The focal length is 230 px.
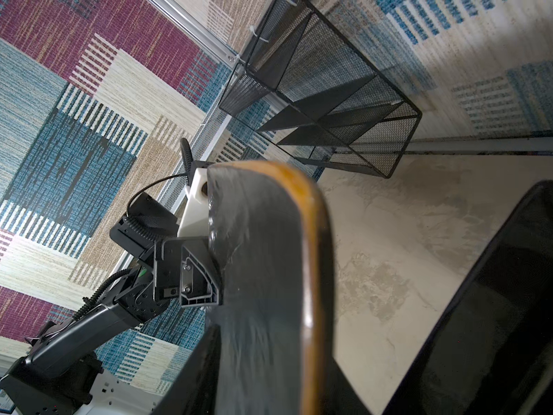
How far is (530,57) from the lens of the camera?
297 mm

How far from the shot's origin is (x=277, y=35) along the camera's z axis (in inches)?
16.52

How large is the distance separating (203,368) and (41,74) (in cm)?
81.0

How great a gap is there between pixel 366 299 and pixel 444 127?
337 millimetres

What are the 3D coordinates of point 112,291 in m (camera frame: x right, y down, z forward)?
(-0.248, 0.118, 0.335)

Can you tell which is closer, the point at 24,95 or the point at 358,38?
the point at 358,38

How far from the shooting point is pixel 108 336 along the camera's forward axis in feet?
1.06

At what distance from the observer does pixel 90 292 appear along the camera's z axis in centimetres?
67.7

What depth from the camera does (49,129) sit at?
1.841 feet

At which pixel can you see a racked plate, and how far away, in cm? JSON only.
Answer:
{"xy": [507, 305], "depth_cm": 13.8}

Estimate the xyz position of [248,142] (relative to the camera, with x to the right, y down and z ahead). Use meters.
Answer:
(-0.095, -0.199, 0.754)

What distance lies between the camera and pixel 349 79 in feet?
1.64

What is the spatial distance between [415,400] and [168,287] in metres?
0.23

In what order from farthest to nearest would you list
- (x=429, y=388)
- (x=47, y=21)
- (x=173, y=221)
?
1. (x=47, y=21)
2. (x=173, y=221)
3. (x=429, y=388)

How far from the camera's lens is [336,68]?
0.49 metres

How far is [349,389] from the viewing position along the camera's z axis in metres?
0.07

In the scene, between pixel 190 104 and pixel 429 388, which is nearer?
pixel 429 388

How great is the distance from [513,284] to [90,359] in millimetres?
576
